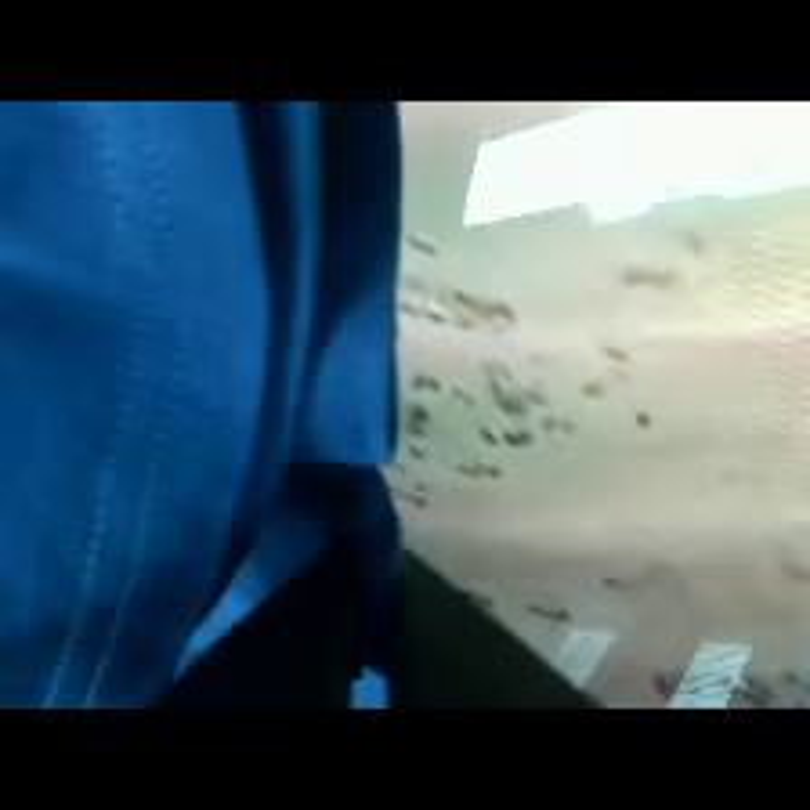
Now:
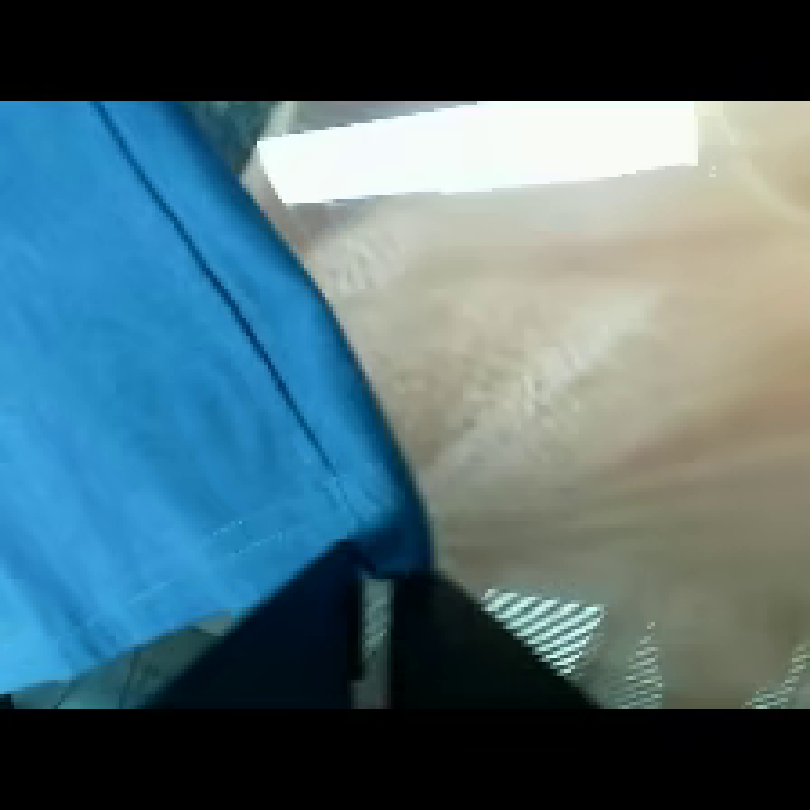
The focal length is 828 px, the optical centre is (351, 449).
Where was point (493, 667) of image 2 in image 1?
on the gripper
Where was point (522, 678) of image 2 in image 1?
on the gripper
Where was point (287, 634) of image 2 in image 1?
on the gripper
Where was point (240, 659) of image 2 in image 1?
on the gripper
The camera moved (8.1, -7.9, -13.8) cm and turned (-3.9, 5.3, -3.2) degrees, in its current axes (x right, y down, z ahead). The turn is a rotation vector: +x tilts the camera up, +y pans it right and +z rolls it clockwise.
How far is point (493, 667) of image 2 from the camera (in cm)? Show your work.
Same point in image 1: it moves with the camera, so can't triangulate
Depth by eye ≈ 13.5 cm
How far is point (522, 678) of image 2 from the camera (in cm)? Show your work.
Same point in image 1: it moves with the camera, so can't triangulate
Depth by eye ≈ 13.2 cm
